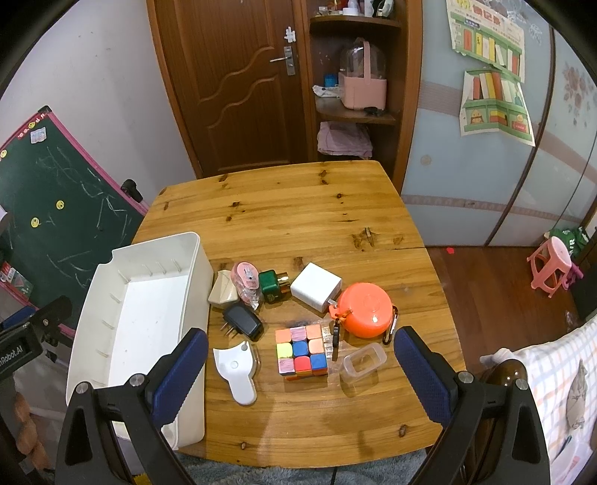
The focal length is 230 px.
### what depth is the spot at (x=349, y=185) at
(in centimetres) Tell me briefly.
Roughly 50.8 centimetres from the viewpoint.

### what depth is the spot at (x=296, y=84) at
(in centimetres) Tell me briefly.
Roughly 103.3 centimetres from the viewpoint.

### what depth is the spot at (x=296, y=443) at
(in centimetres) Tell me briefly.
Roughly 22.2 centimetres from the viewpoint.

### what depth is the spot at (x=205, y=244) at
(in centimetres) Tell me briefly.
Roughly 43.5 centimetres from the viewpoint.

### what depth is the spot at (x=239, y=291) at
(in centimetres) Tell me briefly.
Roughly 33.2 centimetres from the viewpoint.

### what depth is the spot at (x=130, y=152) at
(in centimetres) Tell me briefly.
Roughly 81.4 centimetres from the viewpoint.

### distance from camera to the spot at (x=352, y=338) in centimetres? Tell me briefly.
Roughly 30.2 centimetres.

